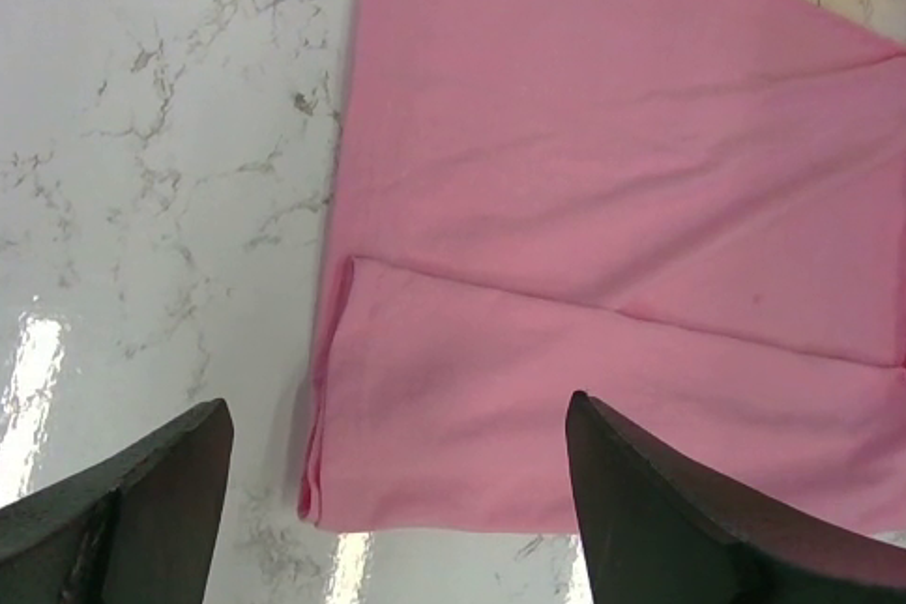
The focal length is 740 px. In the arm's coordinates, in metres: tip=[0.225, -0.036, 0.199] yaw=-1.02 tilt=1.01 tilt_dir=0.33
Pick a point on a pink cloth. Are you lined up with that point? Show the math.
Pink cloth: at (641, 182)
Where the gripper would land, going straight down: (259, 403)
Gap right in the picture ≈ 0.206 m
Gap up in the picture ≈ 0.119 m
Picture right, in the arm's axes = (cos(yaw), sin(yaw)) = (cos(-1.02), sin(-1.02)) = (0.523, -0.852)
Picture up, in the arm's axes = (-sin(yaw), cos(yaw)) = (0.852, 0.523)
Move = gap right · picture right + gap up · picture up = 0.206 · (0.523, -0.852) + 0.119 · (0.852, 0.523) = (0.209, -0.113) m
New position = tip + move = (0.225, -0.036) + (0.209, -0.113) = (0.434, -0.149) m
Length of the move = √(0.209² + (-0.113)²) = 0.238 m
Lined up (within 0.02 m)? 0.238 ≥ 0.02, so no
